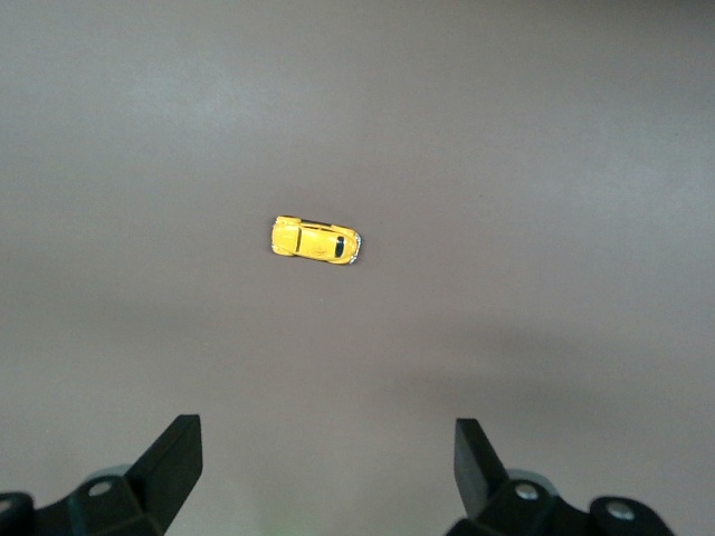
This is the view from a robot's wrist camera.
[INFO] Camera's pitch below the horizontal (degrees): 80
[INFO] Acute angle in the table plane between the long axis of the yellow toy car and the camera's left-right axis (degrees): 11
